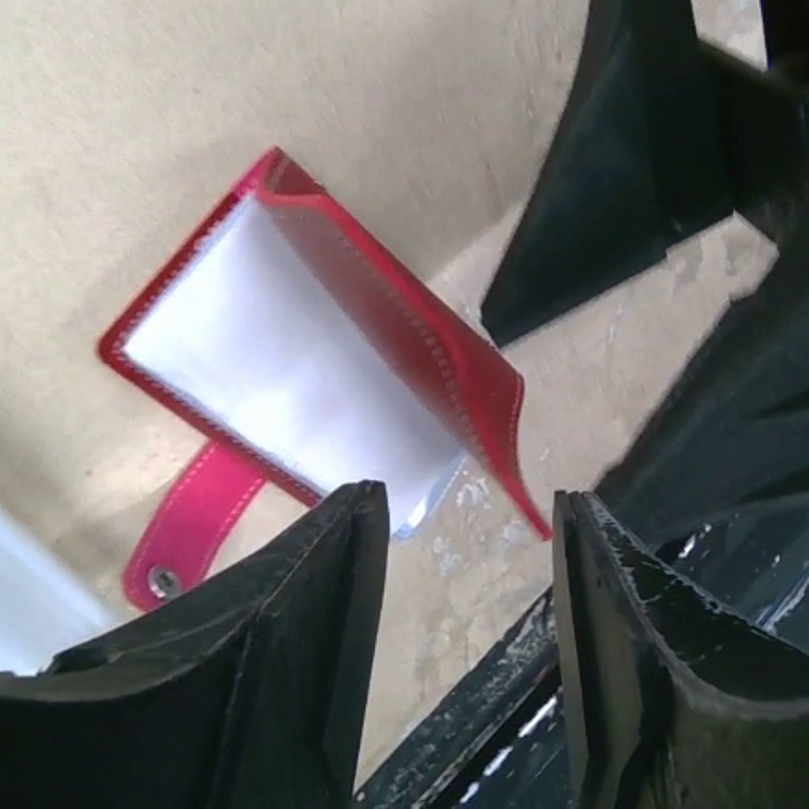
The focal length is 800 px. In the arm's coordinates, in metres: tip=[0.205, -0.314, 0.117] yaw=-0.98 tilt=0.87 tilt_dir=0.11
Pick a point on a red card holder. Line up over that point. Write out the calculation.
Red card holder: at (283, 337)
Going straight down, the gripper lands at: (310, 415)
Gap right in the image ≈ -0.008 m
Gap up in the image ≈ 0.024 m
Image right, in the arm's axes = (cos(yaw), sin(yaw)) = (cos(-0.98), sin(-0.98)) = (0.557, -0.830)
Image up, in the arm's axes = (-sin(yaw), cos(yaw)) = (0.830, 0.557)
Move = gap right × image right + gap up × image up = -0.008 × (0.557, -0.830) + 0.024 × (0.830, 0.557) = (0.015, 0.020) m
Target = tip + move = (0.205, -0.314) + (0.015, 0.020) = (0.220, -0.294) m
Distance to move = √(0.015² + 0.020²) = 0.025 m
Already lined up (within 0.02 m)? 0.025 ≥ 0.02, so no
